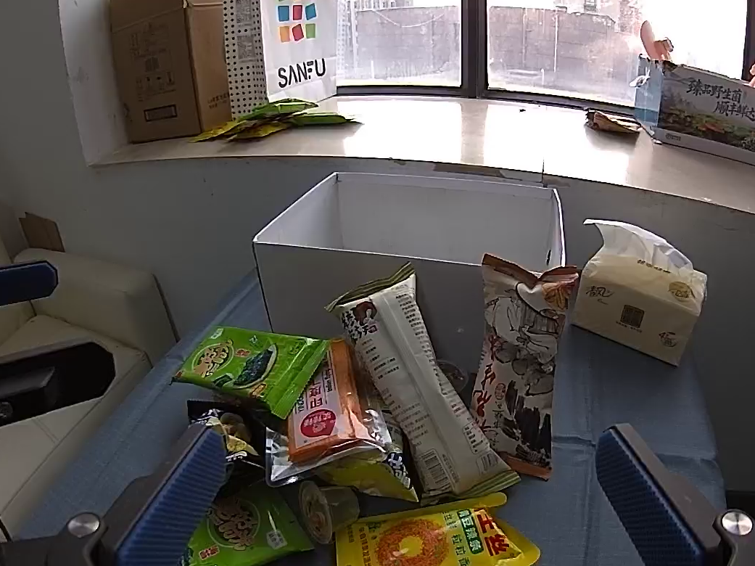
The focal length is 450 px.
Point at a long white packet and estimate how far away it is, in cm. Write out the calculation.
Location: (384, 325)
Endpoints: (367, 283), (474, 495)
Span in pixels = sqrt((474 - 367)**2 + (495 - 283)**2) = 237 px
Actual span ~ 18.4 cm
Distance from the camera = focal length * actual span / span in pixels = 450 * 18.4 / 237 = 34.9 cm
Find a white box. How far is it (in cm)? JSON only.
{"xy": [355, 227], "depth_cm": 60.8}
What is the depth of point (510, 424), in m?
0.326
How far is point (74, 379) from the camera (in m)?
0.104
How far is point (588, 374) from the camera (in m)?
0.418
